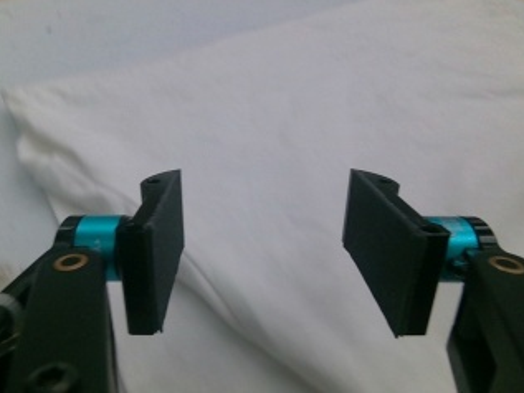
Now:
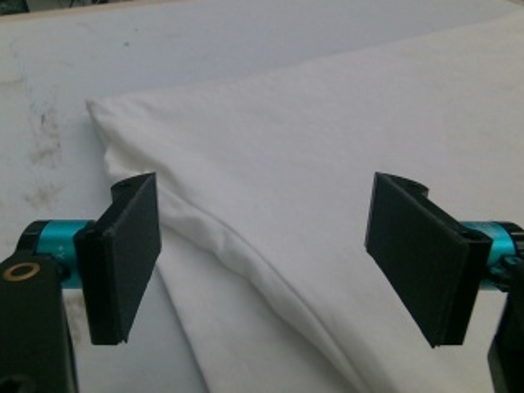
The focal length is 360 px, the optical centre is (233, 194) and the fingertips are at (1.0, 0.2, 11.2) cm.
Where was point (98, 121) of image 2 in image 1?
[10, 110]
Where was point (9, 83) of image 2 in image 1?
out of view
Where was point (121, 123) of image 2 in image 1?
[33, 111]
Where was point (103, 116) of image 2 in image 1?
[14, 105]
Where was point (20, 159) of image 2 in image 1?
out of view
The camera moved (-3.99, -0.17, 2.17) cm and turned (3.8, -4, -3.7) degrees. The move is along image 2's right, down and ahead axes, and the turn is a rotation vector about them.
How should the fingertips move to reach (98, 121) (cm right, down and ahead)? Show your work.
Match in image 1: (10, 110)
Lens distortion: small
Without the rotation = (10, 110) rotated by (-3.8, 4, 3.7) degrees = (51, 125)
Shift in x = 51 - 98 = -47 px
Pixels from centre = 51 - 233 = -182 px
Depth = (focal length · move right - pixels from centre · move ahead) / shift = (360 · (-3.99) - (-182) · 2.17) / (-47) = (-1436.4 - (-394.94)) / (-47) = -1041.46 / (-47) = 22.2 cm
Right of the camera = (x - centre x) · depth / focal length = (98 - 233) · 22.2 / 360 = -8.3 cm
Down from the camera = (y - centre y) · depth / focal length = (121 - 194) · 22.2 / 360 = -4.5 cm
Offset = (right, down, depth) - fingertips = (-8.3, -4.5, 22.2) - (1.0, 0.2, 11.2) = (-9.3, -4.7, 11.0) cm
Between the fingers? no
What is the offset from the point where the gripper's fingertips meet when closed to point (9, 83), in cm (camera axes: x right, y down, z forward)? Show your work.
Match in image 1: out of view, so can't triangulate
Depth by eye ≈ 27.3 cm
Right of the camera ≈ -17.2 cm
Down from the camera ≈ -8.6 cm
Offset = (right, down, depth) - fingertips = (-17.2, -8.6, 27.3) - (1.0, 0.2, 11.2) = (-18.2, -8.8, 16.1) cm
Between the fingers? no
